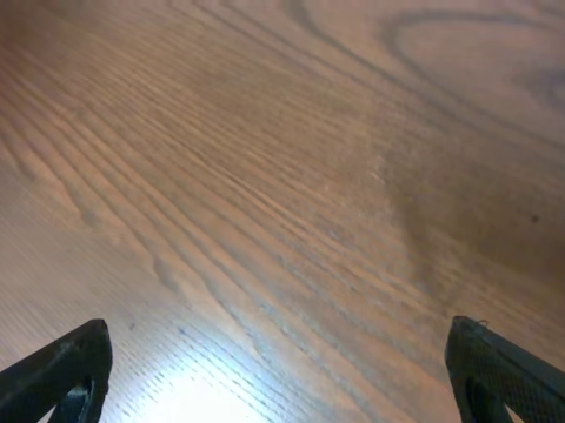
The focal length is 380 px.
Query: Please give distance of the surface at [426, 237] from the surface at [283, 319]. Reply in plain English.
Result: Close to 10.4 cm.
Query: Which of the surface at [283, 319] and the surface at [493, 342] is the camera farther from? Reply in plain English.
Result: the surface at [283, 319]
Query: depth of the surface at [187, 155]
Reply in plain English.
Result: I'd say 29.3 cm.
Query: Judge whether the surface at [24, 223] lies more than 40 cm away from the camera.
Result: nope
